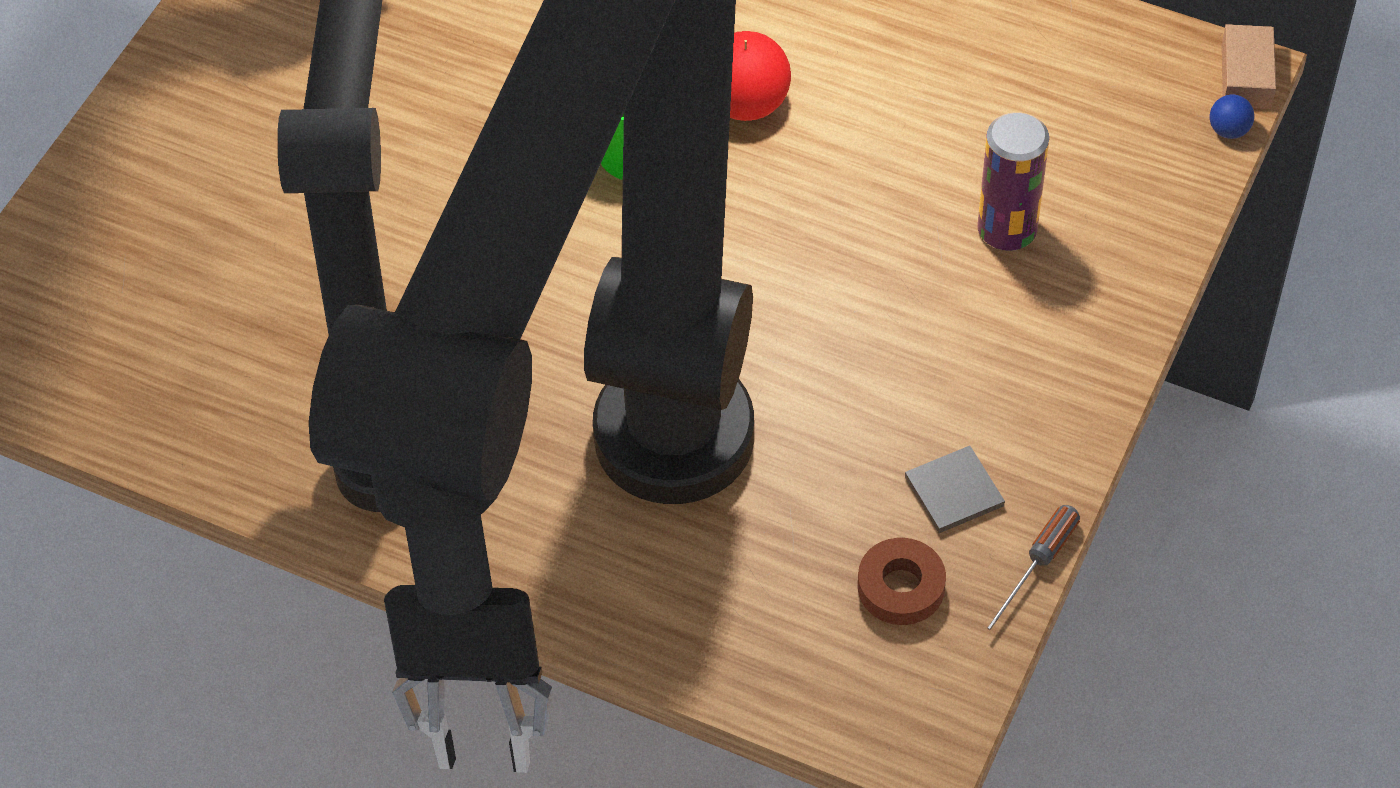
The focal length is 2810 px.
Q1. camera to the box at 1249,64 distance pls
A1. 2.56 m

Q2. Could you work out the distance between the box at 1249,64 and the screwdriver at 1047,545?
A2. 0.55 m

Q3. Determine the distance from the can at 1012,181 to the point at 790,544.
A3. 0.37 m

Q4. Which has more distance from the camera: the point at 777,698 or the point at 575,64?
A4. the point at 777,698

